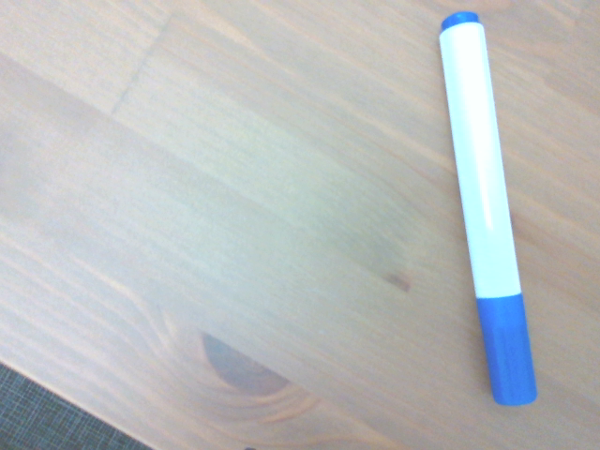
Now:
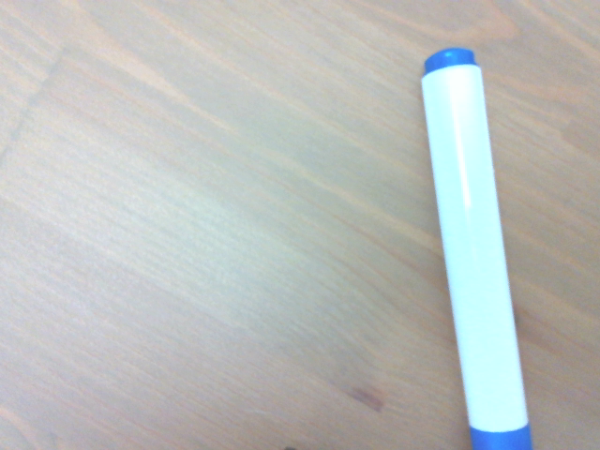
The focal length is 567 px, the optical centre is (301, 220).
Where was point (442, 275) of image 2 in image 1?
[455, 188]
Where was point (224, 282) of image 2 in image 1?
[290, 192]
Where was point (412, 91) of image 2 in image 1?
[431, 47]
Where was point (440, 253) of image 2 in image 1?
[453, 171]
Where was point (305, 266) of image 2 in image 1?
[351, 180]
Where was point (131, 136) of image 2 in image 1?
[220, 80]
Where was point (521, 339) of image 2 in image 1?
[515, 237]
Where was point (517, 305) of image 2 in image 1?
[512, 211]
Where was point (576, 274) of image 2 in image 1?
[556, 188]
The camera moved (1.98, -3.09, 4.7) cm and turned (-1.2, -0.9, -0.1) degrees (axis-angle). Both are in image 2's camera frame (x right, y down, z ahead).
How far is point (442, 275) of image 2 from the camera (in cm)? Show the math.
Match in image 1: (455, 188)
Lens distortion: small
Corrected for the turn = (455, 188) rotated by (1.2, 0.9, 0.1) degrees = (465, 176)
Disparity in y = 176 − 275 = -99 px
Pixels from centre = 176 − 220 = -44 px
Depth = (focal length × move down − pixels from centre × move ahead) ÷ disparity = (567 × (-3.09) − (-44) × 4.7) ÷ (-99) = (-1752.03 − (-206.8)) ÷ (-99) = -1545.23 ÷ (-99) = 15.6 cm
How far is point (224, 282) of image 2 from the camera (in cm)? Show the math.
Match in image 1: (290, 192)
Lens distortion: small
Corrected for the turn = (290, 192) rotated by (1.2, 0.9, 0.1) degrees = (299, 180)
Disparity in y = 180 − 282 = -102 px
Pixels from centre = 180 − 220 = -40 px
Depth = (focal length × move down − pixels from centre × move ahead) ÷ disparity = (567 × (-3.09) − (-40) × 4.7) ÷ (-102) = (-1752.03 − (-188)) ÷ (-102) = -1564.03 ÷ (-102) = 15.3 cm
